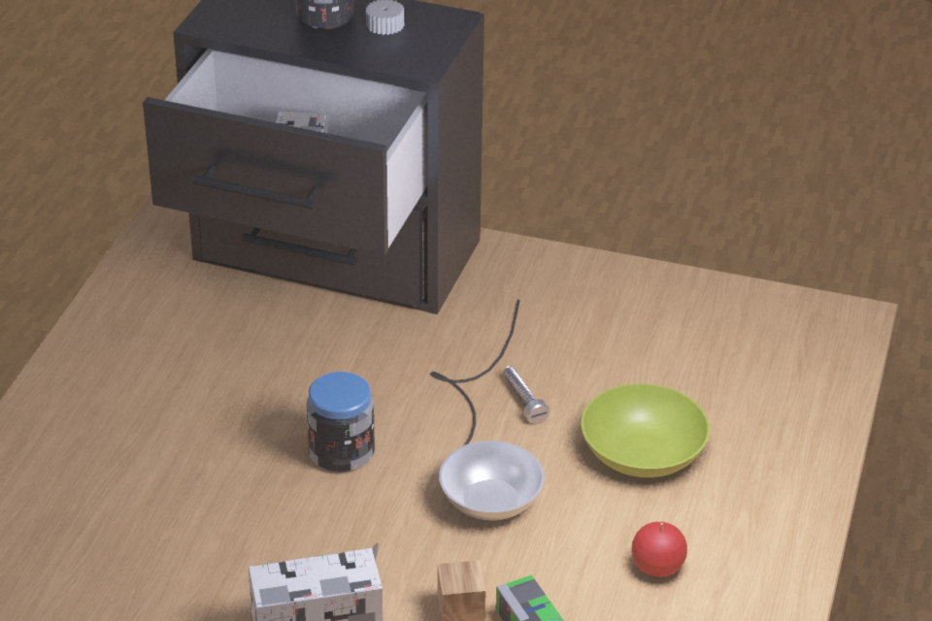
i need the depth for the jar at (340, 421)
2.44 m
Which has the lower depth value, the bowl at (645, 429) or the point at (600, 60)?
The bowl at (645, 429)
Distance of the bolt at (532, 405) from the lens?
2.55 m
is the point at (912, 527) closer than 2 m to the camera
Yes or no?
No
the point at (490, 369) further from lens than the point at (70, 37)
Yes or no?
No
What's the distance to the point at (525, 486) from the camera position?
2.46 m
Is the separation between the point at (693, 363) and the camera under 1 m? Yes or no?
No
